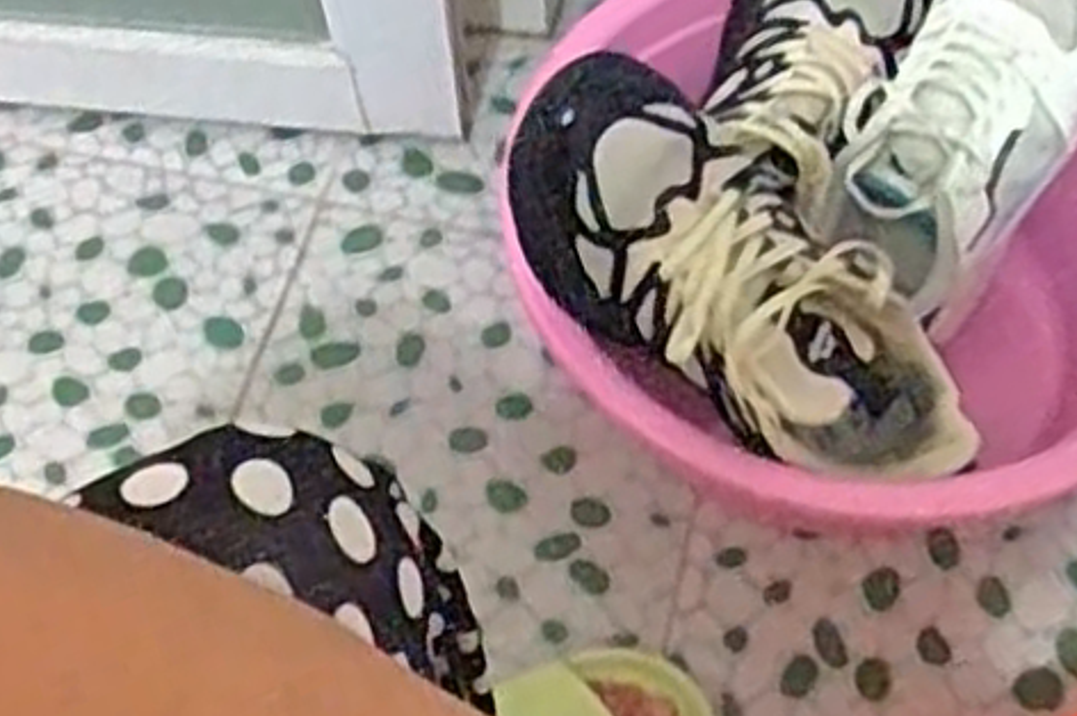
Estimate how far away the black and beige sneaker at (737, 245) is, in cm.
71.3
